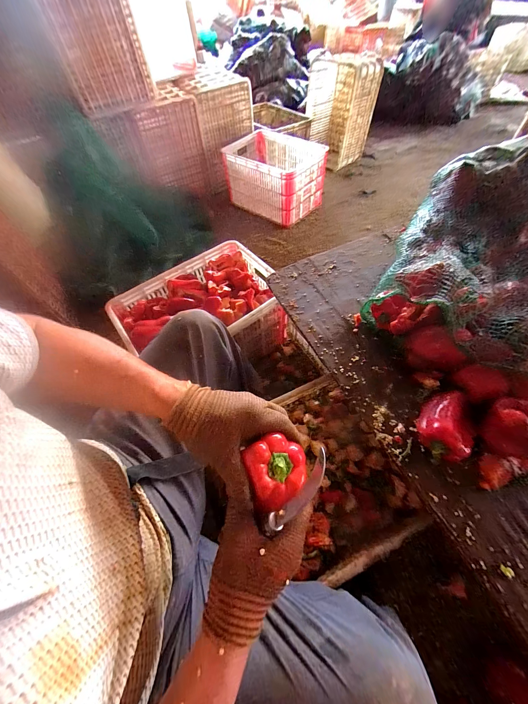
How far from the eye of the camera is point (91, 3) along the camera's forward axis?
2.566 feet

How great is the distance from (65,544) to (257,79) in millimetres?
2720

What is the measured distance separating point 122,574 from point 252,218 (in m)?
1.516

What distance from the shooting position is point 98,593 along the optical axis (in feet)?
0.708

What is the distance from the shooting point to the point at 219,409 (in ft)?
0.897

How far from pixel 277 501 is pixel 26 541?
0.201 meters

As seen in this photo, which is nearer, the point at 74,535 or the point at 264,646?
the point at 74,535

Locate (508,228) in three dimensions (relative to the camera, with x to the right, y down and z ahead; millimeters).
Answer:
(581, -293, 601)

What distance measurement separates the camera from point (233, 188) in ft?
4.663

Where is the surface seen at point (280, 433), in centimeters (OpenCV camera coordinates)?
(1.9, 9.3, 29.1)

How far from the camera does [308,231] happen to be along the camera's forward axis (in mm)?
1381

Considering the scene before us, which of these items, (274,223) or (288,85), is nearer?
(274,223)

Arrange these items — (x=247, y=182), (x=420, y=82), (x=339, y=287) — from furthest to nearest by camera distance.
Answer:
(x=420, y=82) → (x=247, y=182) → (x=339, y=287)

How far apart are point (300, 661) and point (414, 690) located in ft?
0.370

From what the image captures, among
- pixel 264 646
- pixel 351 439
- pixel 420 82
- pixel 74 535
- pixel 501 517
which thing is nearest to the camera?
pixel 74 535

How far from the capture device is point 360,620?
315mm

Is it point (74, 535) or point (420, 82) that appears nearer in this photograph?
point (74, 535)

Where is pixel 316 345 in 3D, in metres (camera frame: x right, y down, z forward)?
(0.125, -0.015, 0.606)

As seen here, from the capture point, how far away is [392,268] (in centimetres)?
58.1

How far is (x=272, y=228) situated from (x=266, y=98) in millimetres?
1209

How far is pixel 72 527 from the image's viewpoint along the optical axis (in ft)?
0.707

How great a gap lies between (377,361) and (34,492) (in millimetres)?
581

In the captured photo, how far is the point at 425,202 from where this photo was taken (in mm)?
737
